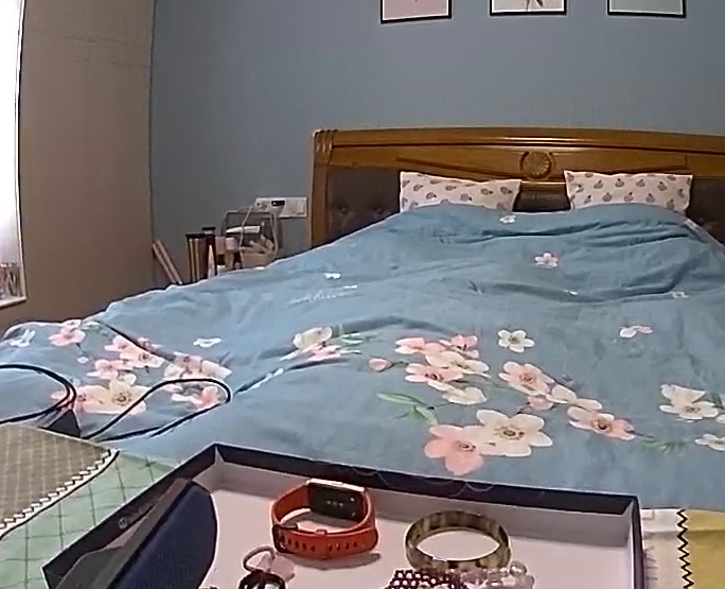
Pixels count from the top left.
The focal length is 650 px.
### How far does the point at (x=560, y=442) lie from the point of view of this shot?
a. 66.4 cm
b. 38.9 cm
a

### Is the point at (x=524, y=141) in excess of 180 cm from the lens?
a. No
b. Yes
b

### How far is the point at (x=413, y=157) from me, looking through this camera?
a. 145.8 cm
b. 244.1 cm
b

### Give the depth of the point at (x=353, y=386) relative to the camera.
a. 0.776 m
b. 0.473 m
a

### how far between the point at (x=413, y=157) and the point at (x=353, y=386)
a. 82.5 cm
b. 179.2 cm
b

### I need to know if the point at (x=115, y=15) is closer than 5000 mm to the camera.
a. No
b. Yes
b

